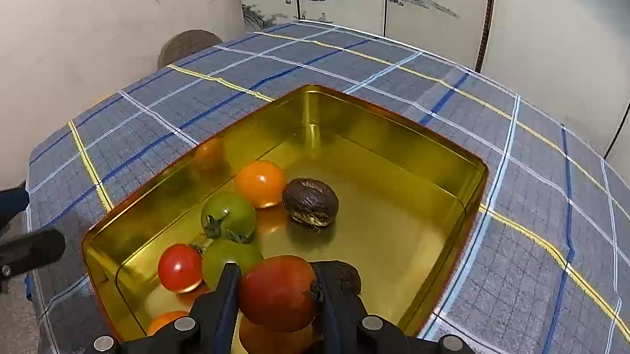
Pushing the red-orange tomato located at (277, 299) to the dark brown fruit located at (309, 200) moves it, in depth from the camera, farther
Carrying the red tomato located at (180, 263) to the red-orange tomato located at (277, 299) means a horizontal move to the right in the frame.
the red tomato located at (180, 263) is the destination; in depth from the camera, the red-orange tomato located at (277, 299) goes farther
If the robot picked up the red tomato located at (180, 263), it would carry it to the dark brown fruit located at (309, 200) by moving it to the right in the frame.
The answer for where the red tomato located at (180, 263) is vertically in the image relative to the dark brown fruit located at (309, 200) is down.
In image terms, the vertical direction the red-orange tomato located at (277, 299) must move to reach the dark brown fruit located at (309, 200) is up.
